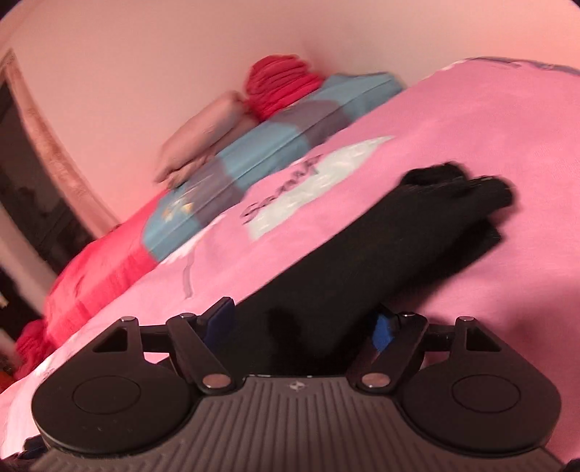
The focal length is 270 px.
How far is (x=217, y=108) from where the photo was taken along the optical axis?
0.923 meters

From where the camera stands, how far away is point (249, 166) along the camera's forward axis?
75.5 cm

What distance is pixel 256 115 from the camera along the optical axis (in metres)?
1.121

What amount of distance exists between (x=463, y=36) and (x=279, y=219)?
63.6 centimetres

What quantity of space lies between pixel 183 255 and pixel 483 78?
490 mm

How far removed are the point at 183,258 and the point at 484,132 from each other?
0.373 meters

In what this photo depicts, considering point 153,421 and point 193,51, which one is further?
point 193,51

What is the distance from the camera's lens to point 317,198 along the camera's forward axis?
10.39 inches

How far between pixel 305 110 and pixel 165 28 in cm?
91.4

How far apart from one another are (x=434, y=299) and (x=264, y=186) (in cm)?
28.3

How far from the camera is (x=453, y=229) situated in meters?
0.117

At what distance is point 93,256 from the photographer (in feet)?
3.211

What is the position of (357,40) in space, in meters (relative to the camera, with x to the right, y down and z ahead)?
(0.224, -0.722, 0.792)

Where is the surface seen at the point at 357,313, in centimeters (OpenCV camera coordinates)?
(2.7, 3.4, 11.6)

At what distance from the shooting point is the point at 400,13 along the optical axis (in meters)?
0.528

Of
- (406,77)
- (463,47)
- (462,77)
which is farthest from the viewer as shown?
(406,77)

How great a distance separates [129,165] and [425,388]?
4.936 ft

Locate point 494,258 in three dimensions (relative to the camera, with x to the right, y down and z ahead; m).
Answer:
(0.107, 0.012, 0.118)

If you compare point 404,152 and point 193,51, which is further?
point 193,51

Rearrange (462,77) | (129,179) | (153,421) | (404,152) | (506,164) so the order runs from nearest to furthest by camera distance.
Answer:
(153,421) < (506,164) < (404,152) < (462,77) < (129,179)

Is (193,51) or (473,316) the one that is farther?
(193,51)

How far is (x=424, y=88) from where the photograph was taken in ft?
1.080

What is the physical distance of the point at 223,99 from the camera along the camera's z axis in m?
0.927
